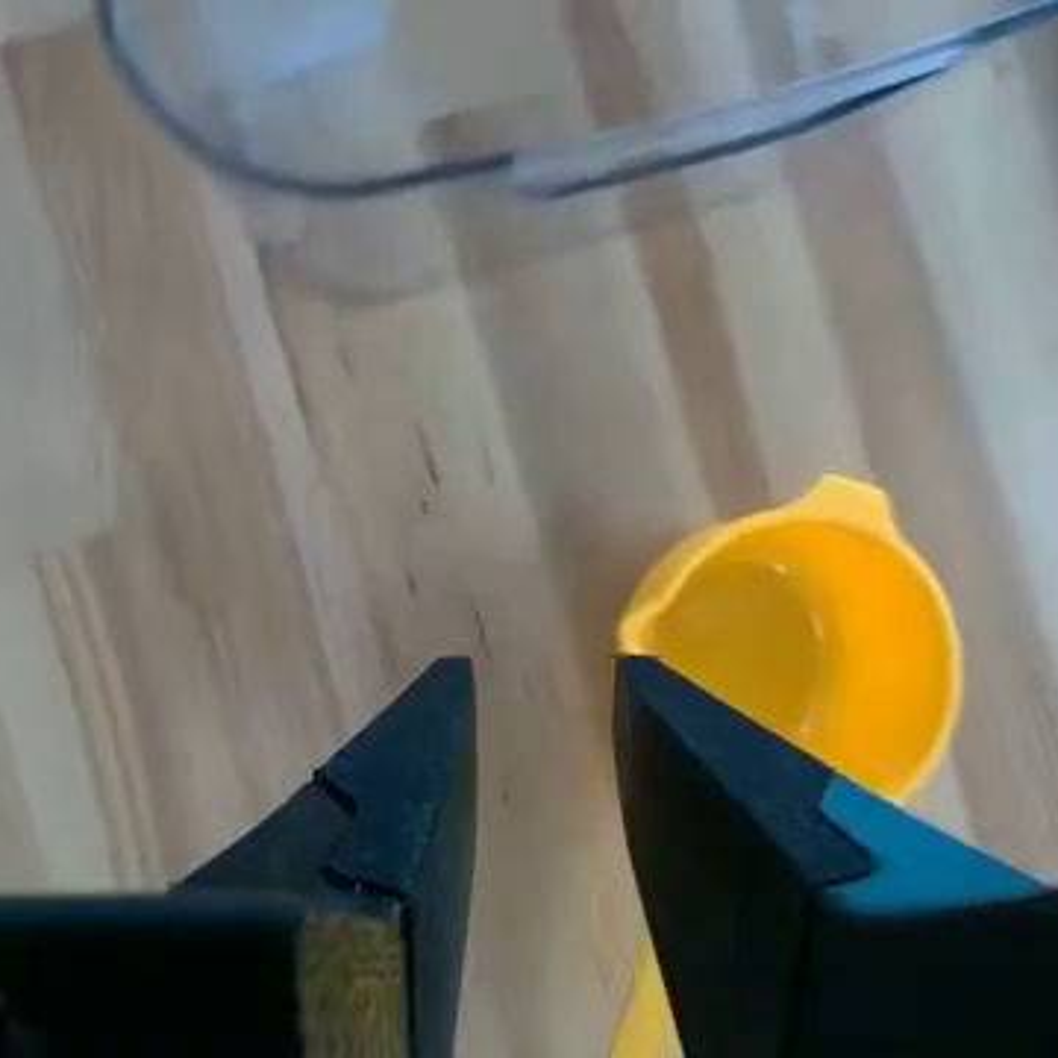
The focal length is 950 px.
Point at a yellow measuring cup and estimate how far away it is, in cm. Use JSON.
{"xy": [789, 606], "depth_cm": 23.8}
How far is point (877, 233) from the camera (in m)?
0.246
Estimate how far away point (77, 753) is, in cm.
22.6
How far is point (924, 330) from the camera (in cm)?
24.7
